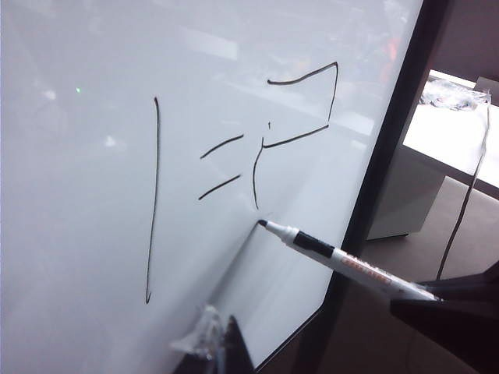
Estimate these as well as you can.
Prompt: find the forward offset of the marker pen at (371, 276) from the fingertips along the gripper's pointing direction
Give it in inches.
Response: 4.6 inches

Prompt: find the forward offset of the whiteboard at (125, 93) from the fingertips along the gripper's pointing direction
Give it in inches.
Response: 3.1 inches

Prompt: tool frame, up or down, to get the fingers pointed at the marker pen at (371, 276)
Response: down

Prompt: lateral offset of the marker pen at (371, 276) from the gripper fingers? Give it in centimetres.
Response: 8.6 centimetres right

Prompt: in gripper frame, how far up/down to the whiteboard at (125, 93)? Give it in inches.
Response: 1.7 inches up

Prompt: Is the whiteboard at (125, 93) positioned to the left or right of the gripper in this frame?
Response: left

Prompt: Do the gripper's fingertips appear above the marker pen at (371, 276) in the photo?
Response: no

